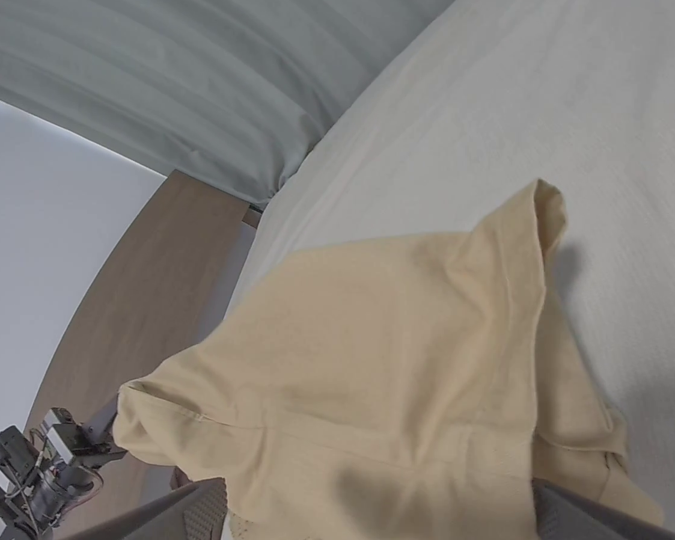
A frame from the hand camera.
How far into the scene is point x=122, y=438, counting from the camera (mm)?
approximately 264 mm
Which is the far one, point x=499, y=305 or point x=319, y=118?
point x=319, y=118
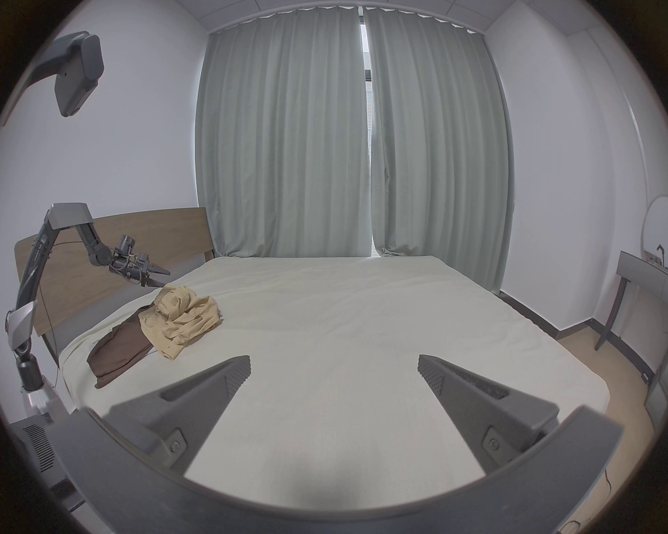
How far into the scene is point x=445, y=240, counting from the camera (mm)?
approximately 1387 mm
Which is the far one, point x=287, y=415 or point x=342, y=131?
point x=342, y=131
